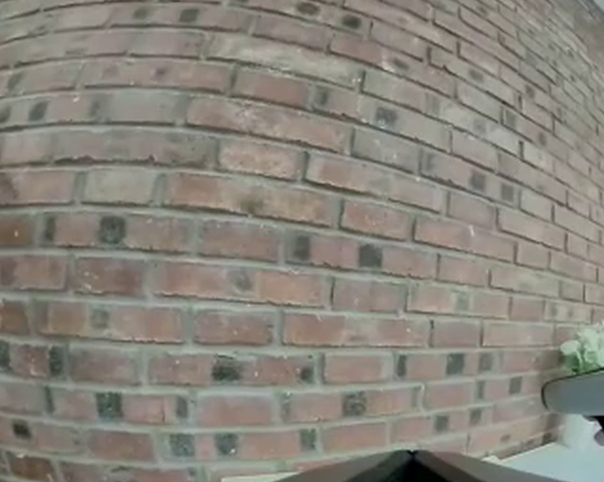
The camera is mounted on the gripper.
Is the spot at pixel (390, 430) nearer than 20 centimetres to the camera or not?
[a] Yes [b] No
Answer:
b
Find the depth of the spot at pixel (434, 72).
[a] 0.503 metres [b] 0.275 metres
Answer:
a
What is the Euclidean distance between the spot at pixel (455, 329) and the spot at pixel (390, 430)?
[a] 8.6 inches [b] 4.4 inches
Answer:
a
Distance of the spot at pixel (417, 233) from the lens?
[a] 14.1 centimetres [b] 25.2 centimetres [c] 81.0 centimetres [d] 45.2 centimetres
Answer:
d
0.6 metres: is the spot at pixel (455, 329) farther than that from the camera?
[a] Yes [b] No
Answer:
b
